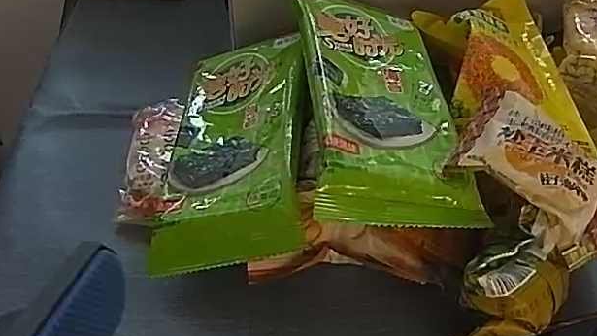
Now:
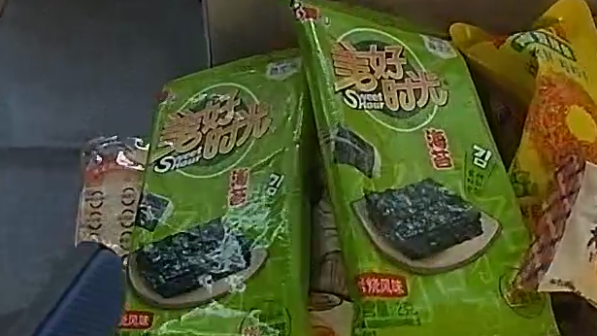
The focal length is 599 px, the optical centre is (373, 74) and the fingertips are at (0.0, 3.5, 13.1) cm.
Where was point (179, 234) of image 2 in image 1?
[206, 148]
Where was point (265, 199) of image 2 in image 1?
[269, 120]
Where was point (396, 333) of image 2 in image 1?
[349, 174]
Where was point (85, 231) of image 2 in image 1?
[134, 167]
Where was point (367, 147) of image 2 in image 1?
[337, 69]
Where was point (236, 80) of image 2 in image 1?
[252, 51]
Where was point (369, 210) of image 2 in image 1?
[335, 102]
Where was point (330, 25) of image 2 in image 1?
[317, 1]
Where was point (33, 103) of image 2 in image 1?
[92, 87]
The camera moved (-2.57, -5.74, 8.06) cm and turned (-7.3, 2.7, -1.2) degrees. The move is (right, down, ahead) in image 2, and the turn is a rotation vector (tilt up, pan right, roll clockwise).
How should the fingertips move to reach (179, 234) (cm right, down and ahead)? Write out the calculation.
Same point in image 1: (206, 148)
Lens distortion: significant, but it mostly cancels in the depth
With the camera's turn undone = (206, 148) rotated by (7.3, -2.7, 1.2) degrees = (176, 68)
Shift in y = 68 − 234 = -166 px
Pixels from centre = 68 − 74 = -6 px
Depth = (focal length × move down − pixels from centre × move ahead) / shift = (599 × (-5.74) − (-6) × 8.06) / (-166) = (-3438.26 − (-48.36)) / (-166) = -3389.9 / (-166) = 20.4 cm
Right of the camera ≈ -7.1 cm
Down from the camera ≈ 5.8 cm
Offset = (right, down, depth) − fingertips = (-7.1, 5.8, 20.4) − (0.0, 3.5, 13.1) = (-7.1, 2.3, 7.3) cm
Is that point where the fingertips would close? no
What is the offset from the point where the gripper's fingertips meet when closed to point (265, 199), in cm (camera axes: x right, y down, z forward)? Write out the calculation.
Same point in image 1: (269, 120)
Lens distortion: small
With the camera's turn undone = (269, 120) rotated by (7.3, -2.7, 1.2) degrees = (240, 41)
Shift in y = 41 − 199 = -158 px
Pixels from centre = 41 − 74 = -33 px
Depth = (focal length × move down − pixels from centre × move ahead) / shift = (599 × (-5.74) − (-33) × 8.06) / (-158) = (-3438.26 − (-265.98)) / (-158) = -3172.28 / (-158) = 20.1 cm
Right of the camera = (x − centre x) × depth / focal length = (265 − 373) × 20.1 / 599 = -3.6 cm
Down from the camera = (y − centre y) × depth / focal length = (199 − 74) × 20.1 / 599 = 4.2 cm
Offset = (right, down, depth) − fingertips = (-3.6, 4.2, 20.1) − (0.0, 3.5, 13.1) = (-3.6, 0.7, 7.0) cm
Is that point where the fingertips would close? no
